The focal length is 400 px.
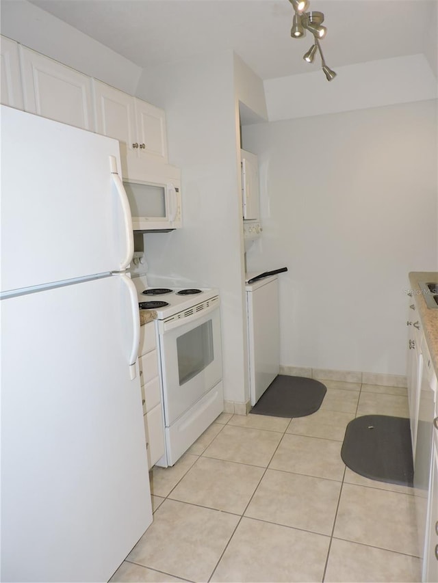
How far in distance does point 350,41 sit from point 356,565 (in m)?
2.87

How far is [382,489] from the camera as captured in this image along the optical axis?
2090mm

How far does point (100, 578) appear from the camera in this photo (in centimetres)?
149

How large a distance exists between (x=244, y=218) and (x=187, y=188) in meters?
0.49

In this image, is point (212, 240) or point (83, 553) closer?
point (83, 553)

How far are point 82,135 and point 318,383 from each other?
9.19 feet

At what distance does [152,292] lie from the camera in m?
2.85

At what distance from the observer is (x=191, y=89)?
8.93 ft

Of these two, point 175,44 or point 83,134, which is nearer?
point 83,134

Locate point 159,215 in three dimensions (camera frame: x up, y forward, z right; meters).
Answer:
(0.51, 2.69, -0.39)

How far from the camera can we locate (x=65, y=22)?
7.03 ft

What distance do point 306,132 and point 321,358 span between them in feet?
6.23

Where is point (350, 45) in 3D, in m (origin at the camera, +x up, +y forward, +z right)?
(1.60, 2.62, 0.85)

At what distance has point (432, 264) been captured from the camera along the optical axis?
306 centimetres

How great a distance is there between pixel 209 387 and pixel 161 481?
2.33ft

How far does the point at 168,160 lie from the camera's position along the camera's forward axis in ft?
9.43

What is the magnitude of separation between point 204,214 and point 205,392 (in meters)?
1.24

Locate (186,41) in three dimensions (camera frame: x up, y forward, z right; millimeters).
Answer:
(1509, 2428, -196)

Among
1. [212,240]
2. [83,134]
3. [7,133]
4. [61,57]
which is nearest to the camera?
[7,133]

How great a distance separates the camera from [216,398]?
2883 millimetres

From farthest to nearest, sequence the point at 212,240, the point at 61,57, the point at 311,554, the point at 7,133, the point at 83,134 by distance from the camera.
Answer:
1. the point at 212,240
2. the point at 61,57
3. the point at 311,554
4. the point at 83,134
5. the point at 7,133

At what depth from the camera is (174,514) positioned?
198 cm

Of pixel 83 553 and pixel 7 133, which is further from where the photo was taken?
pixel 83 553
